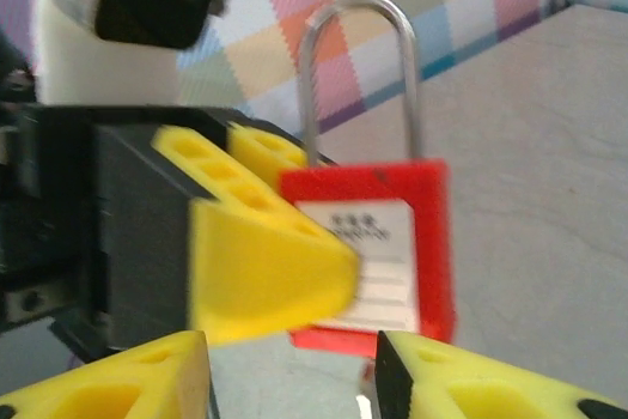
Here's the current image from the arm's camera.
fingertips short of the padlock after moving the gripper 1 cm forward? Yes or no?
Yes

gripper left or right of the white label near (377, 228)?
left

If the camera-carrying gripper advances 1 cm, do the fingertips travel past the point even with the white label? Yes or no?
No

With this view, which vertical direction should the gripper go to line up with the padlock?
up

